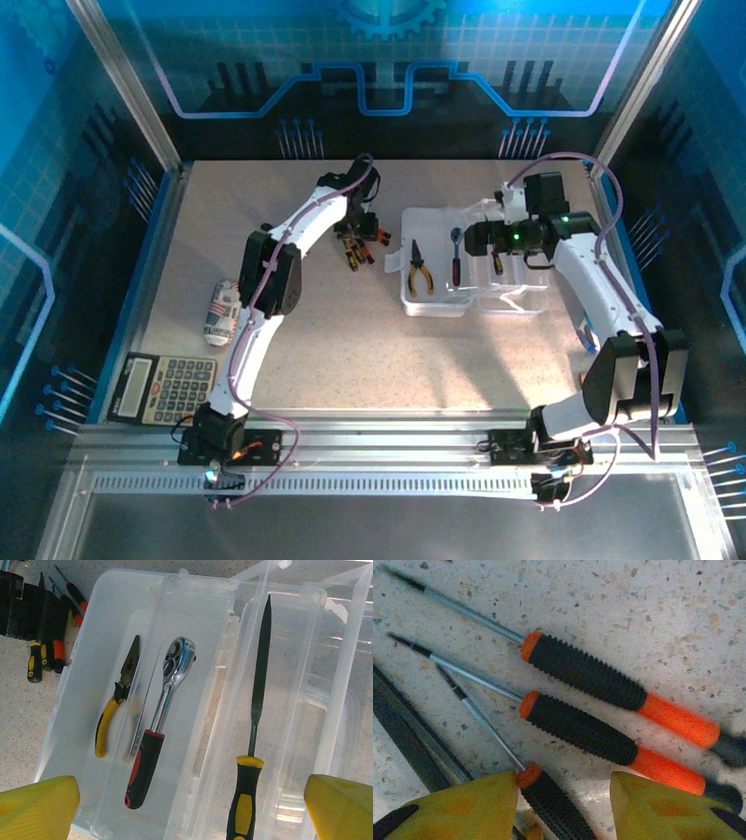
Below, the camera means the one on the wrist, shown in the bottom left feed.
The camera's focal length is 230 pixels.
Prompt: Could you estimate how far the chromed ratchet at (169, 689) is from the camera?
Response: about 0.193 meters

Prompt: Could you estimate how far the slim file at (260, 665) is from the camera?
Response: about 0.154 meters

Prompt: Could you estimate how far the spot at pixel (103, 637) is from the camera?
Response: about 0.274 meters

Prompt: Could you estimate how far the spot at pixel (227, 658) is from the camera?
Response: about 0.210 meters

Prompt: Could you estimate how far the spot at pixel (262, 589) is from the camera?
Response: about 0.153 meters

